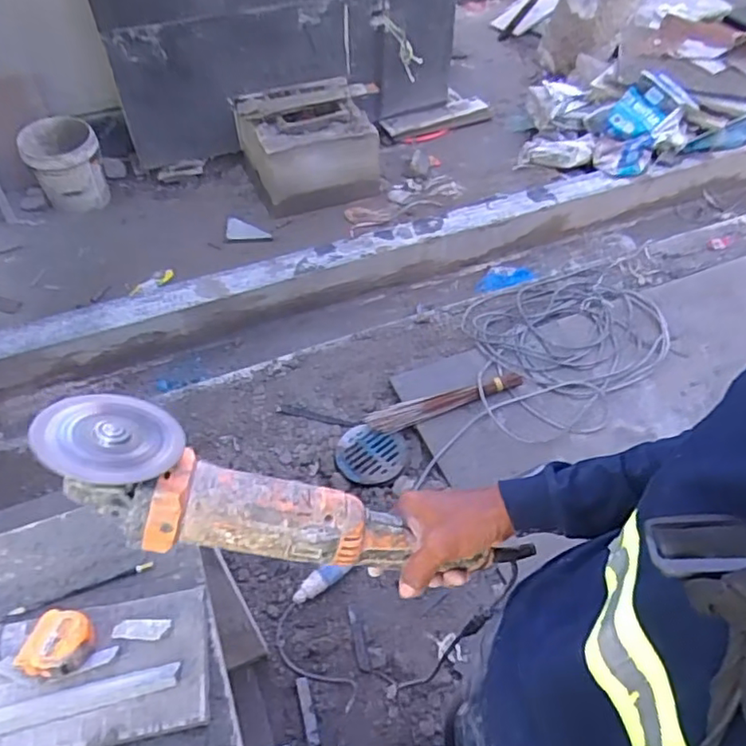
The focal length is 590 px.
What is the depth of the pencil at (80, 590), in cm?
64.7
